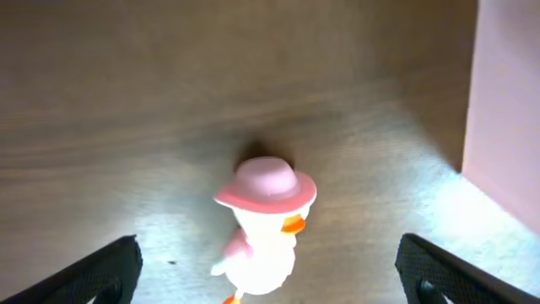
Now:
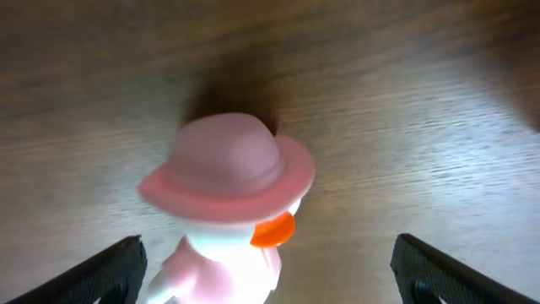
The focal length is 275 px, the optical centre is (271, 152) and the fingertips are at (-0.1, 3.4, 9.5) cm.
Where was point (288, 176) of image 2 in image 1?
[301, 193]
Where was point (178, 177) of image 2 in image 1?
[239, 190]
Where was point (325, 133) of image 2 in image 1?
[324, 171]
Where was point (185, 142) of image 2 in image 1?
[242, 171]
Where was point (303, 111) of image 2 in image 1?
[310, 157]
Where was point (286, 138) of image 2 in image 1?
[301, 172]
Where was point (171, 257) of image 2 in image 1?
[229, 243]
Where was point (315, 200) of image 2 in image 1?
[318, 214]
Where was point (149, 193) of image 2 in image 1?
[223, 198]
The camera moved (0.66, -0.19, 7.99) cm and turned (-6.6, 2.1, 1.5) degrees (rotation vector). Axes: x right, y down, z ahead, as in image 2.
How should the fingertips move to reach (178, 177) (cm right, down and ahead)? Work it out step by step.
Match in image 1: (239, 190)
Lens distortion: small
Corrected for the turn = (239, 190) rotated by (6.6, -2.1, -1.5) degrees = (230, 159)
Parallax in x = 230 − 178 = 52 px
Pixels from centre = 230 − 271 = -41 px
Depth = (focal length × move right − pixels from centre × move ahead) / parallax = (275 × 0.66 − (-41) × 7.99) / 52 = (181.5 − (-327.59)) / 52 = 509.09 / 52 = 9.8 cm
Right of the camera = (x − centre x) × depth / focal length = (178 − 271) × 9.8 / 275 = -3.3 cm
Down from the camera = (y − centre y) × depth / focal length = (177 − 152) × 9.8 / 275 = 0.9 cm
Offset = (right, down, depth) − fingertips = (-3.3, 0.9, 9.8) − (-0.1, 3.4, 9.5) = (-3.2, -2.5, 0.3) cm
Would the fingertips close on that exact spot? no
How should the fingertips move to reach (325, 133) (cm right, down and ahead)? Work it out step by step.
Match in image 1: (324, 171)
Lens distortion: small, but the point shifts too little to triangulate reliably
Depth ≈ 13.0 cm
Right of the camera = (x − centre x) × depth / focal length = (325 − 271) × 13.0 / 275 = 2.6 cm
Down from the camera = (y − centre y) × depth / focal length = (133 − 152) × 13.0 / 275 = -0.9 cm
Offset = (right, down, depth) − fingertips = (2.6, -0.9, 13.0) − (-0.1, 3.4, 9.5) = (2.7, -4.3, 3.5) cm
Would the fingertips close on that exact spot? no
